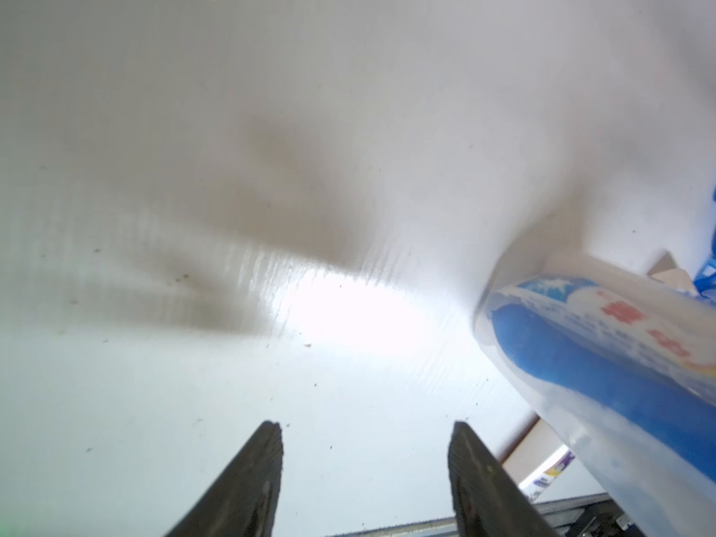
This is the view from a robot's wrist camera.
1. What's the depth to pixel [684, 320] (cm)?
9.5 cm
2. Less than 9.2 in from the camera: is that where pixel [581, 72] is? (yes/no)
yes
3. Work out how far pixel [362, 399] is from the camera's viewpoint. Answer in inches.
6.0 in
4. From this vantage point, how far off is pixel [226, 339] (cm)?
11.6 cm
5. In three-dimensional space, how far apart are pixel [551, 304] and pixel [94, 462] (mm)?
190 mm
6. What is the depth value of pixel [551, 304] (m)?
0.117 m
